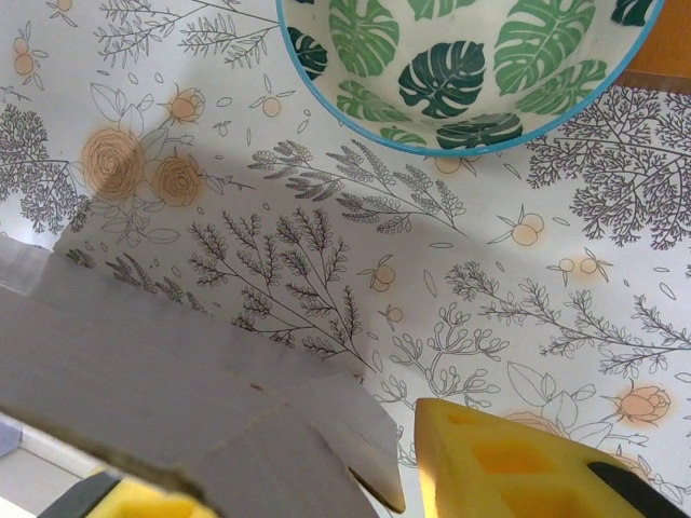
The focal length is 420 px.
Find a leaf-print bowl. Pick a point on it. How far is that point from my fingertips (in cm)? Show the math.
Where the fingertips would meet: at (354, 419), depth ≈ 9.3 cm
Leaf-print bowl: at (433, 78), depth ≈ 17.9 cm
Forward = object depth − fingertip depth = 17.9 − 9.3 = 8.6 cm
Right of the fingertips ≈ 3.5 cm
Down from the fingertips ≈ -11.3 cm
Straight-line distance = √(forward² + right² + down²) = √(8.6² + 3.5² + (-11.3)²) = 14.6 cm
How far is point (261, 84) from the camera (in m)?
0.21
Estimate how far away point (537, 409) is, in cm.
19.7
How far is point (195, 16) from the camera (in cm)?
21.0
